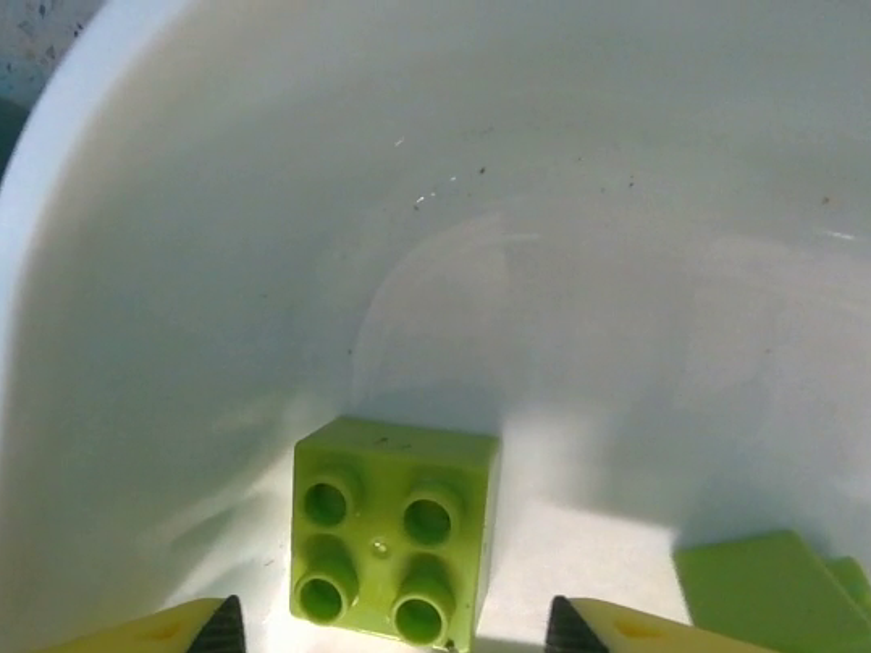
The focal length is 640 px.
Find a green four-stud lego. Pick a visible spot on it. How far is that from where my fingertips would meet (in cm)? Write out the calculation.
Where the fingertips would meet: at (396, 629), depth ≈ 9.3 cm
Green four-stud lego: at (395, 530), depth ≈ 9.9 cm
Forward = object depth - fingertip depth = 9.9 - 9.3 = 0.6 cm
Right of the fingertips ≈ 0.0 cm
Down from the fingertips ≈ -1.3 cm
Straight-line distance = √(forward² + right² + down²) = √(0.6² + 0.0² + (-1.3)²) = 1.4 cm
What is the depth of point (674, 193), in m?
0.095
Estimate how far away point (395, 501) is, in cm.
9.9
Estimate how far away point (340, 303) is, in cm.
10.8
